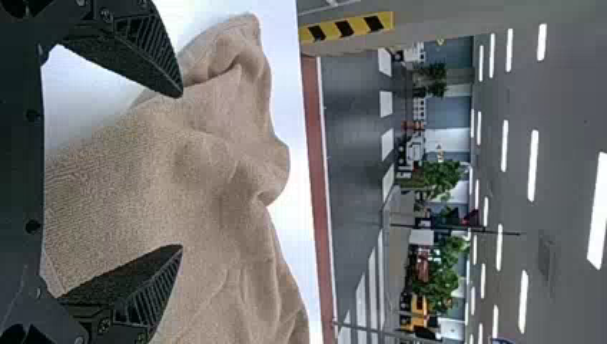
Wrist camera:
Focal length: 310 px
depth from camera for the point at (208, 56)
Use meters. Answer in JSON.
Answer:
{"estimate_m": 0.337}
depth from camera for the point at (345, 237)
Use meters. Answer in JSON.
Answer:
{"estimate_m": 3.998}
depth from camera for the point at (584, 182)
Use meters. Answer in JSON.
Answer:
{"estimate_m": 3.710}
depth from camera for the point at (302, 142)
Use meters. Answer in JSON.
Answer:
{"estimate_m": 0.589}
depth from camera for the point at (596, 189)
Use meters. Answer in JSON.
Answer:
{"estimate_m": 3.348}
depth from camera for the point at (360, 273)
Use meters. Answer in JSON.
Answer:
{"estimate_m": 4.720}
